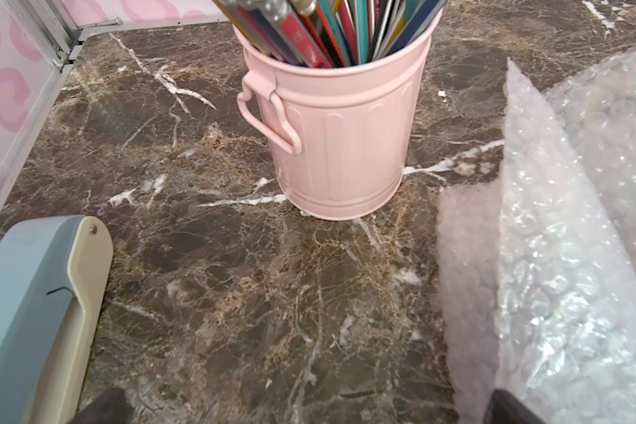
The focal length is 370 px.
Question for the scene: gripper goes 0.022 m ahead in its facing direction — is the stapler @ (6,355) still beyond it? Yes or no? yes
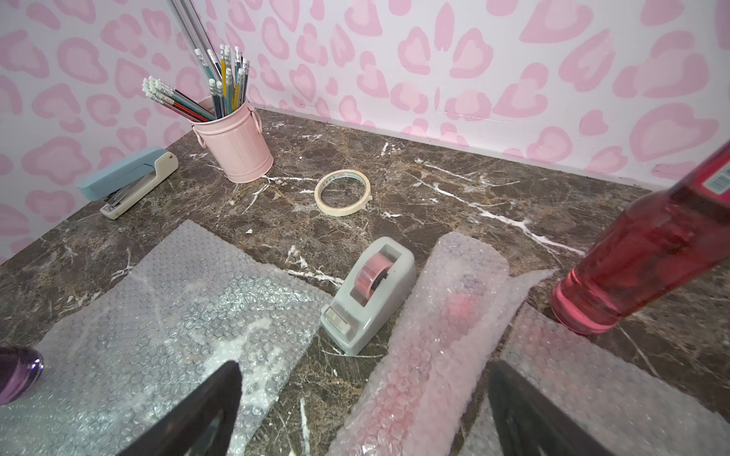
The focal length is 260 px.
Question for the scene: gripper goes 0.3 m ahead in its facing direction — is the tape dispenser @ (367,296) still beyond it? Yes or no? no
